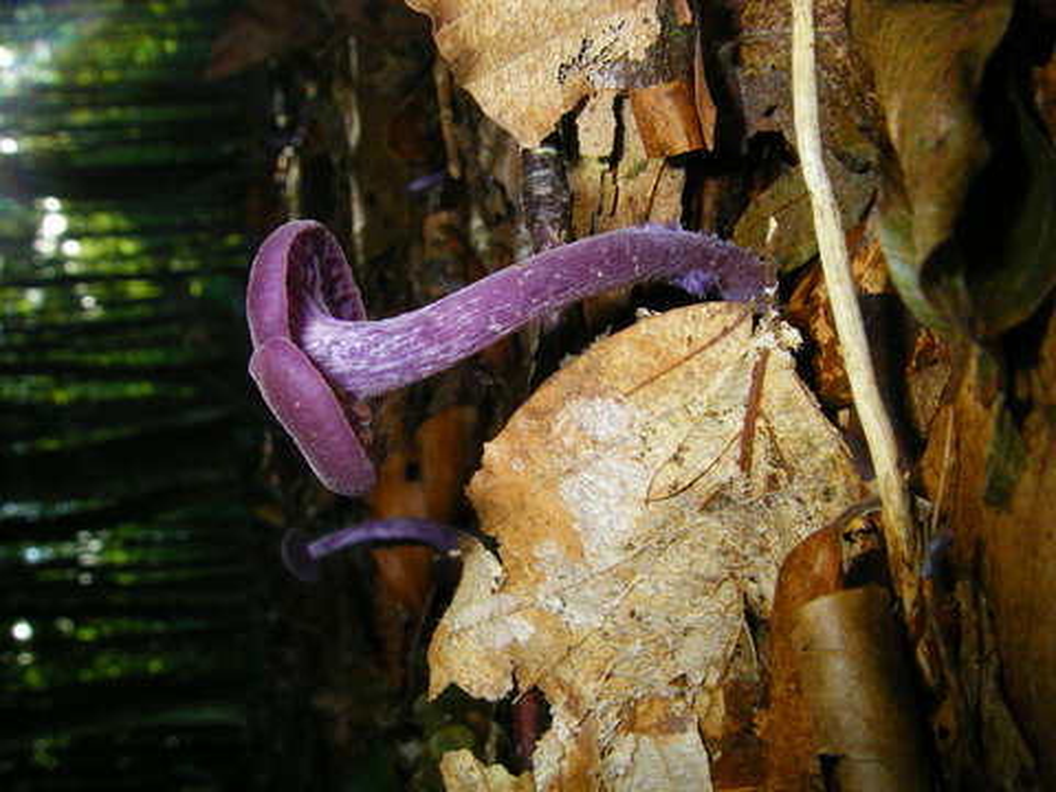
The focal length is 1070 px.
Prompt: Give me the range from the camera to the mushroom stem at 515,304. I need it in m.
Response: 0.148 meters from the camera.

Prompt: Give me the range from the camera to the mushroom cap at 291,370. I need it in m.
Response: 0.139 meters from the camera.

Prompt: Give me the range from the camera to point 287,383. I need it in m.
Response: 0.140 meters from the camera.

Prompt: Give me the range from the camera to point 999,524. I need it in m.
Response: 0.132 meters from the camera.

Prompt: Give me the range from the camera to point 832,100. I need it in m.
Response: 0.151 meters from the camera.

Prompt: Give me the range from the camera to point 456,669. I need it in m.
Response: 0.163 meters from the camera.

